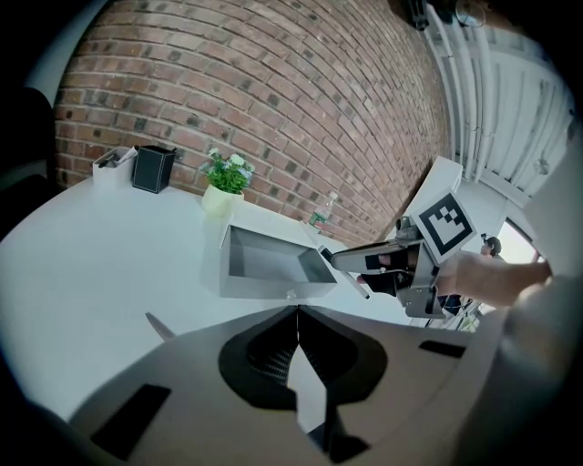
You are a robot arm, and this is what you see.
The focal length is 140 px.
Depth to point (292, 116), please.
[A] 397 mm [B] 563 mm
A

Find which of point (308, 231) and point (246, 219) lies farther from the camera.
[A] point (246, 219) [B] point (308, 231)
B

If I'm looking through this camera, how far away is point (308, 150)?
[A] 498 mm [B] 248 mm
A

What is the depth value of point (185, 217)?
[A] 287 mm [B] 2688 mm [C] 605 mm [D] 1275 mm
A

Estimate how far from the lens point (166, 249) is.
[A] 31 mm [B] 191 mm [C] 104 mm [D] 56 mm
B

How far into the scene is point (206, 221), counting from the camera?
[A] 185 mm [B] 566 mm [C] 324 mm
C

